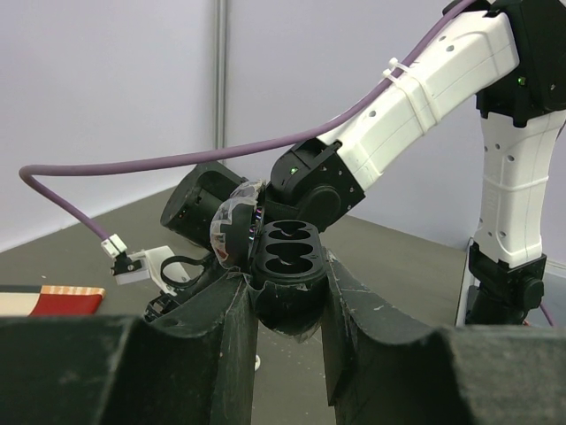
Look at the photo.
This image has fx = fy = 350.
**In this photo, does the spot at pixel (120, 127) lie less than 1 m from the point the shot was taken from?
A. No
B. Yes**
B

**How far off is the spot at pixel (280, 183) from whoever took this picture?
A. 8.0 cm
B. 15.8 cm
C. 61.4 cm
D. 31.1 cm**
D

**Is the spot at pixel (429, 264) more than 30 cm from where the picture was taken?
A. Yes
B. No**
A

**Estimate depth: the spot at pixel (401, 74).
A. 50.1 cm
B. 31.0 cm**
B

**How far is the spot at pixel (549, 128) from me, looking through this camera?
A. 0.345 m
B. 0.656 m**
A

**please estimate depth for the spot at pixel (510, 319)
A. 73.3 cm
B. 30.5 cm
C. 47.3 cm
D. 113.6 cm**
C

